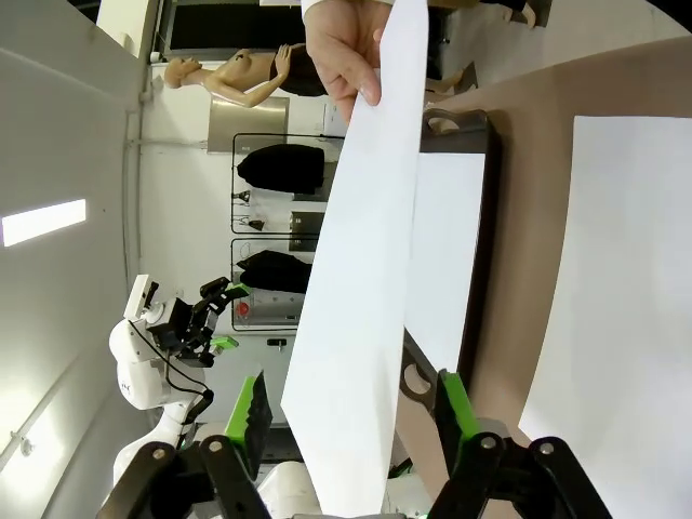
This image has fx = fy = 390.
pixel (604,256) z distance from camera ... 21.3 cm
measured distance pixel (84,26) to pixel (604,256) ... 334.9 cm
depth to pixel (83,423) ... 260.8 cm
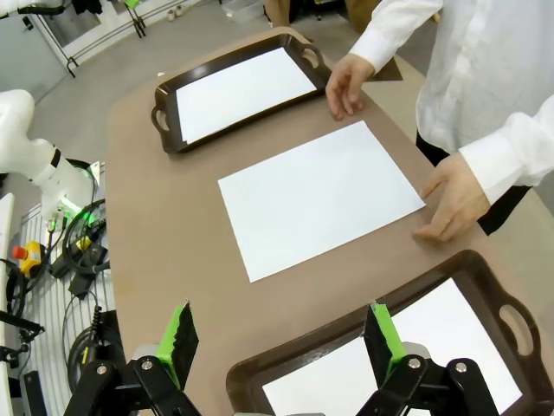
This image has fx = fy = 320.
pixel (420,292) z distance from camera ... 34.7 cm
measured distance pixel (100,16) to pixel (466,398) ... 400.1 cm
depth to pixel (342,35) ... 185.3 cm
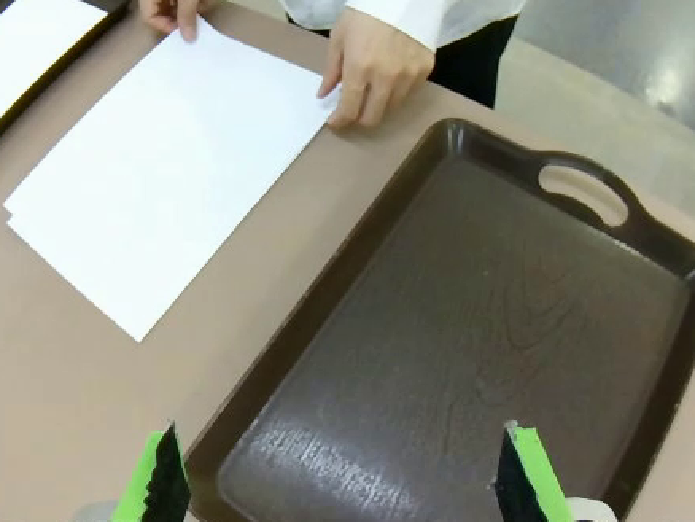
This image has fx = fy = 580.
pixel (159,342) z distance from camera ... 47.6 cm
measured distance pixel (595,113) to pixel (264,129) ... 116.0 cm
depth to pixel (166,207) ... 53.2 cm
